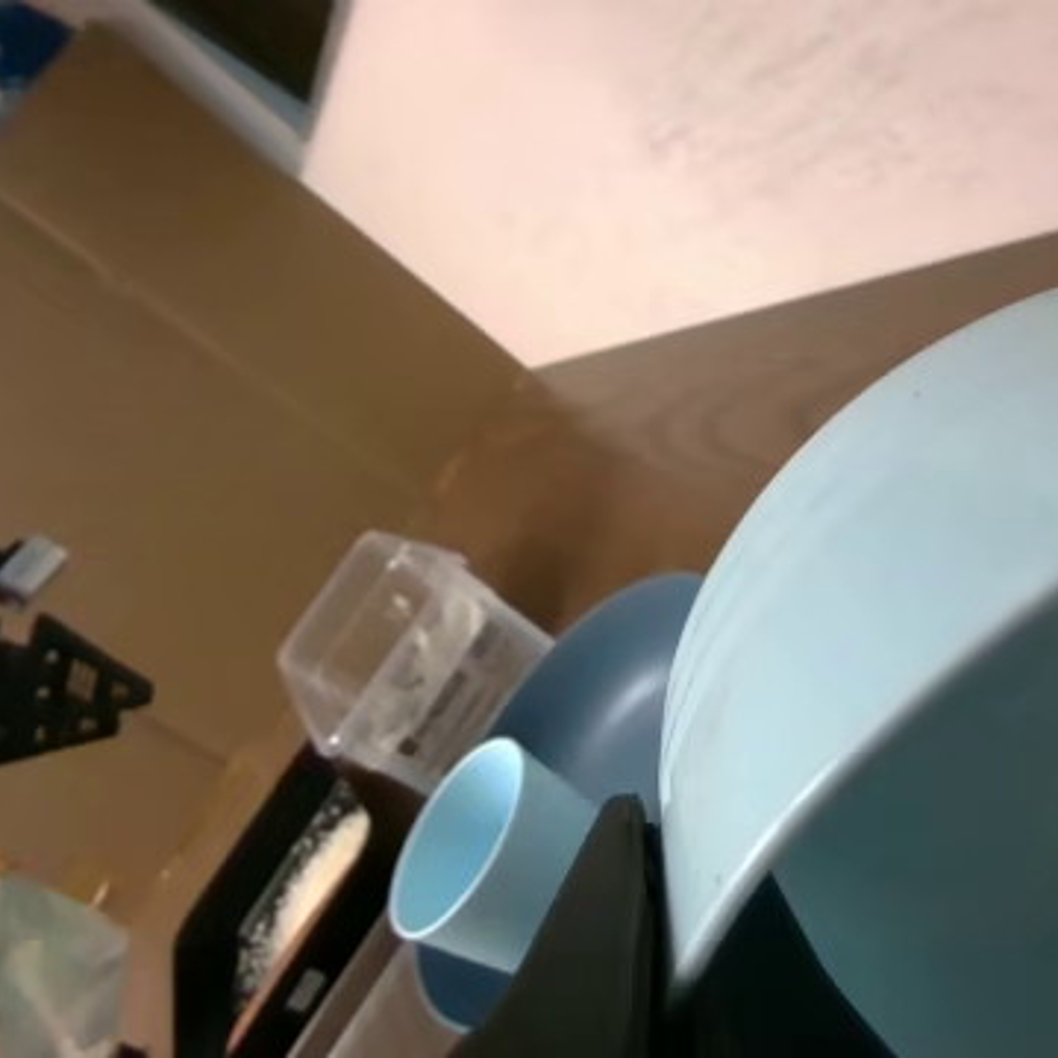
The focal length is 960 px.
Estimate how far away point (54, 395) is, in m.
1.03
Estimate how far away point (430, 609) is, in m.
0.54
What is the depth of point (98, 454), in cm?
105.8
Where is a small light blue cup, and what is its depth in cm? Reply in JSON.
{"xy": [462, 900], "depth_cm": 31.2}
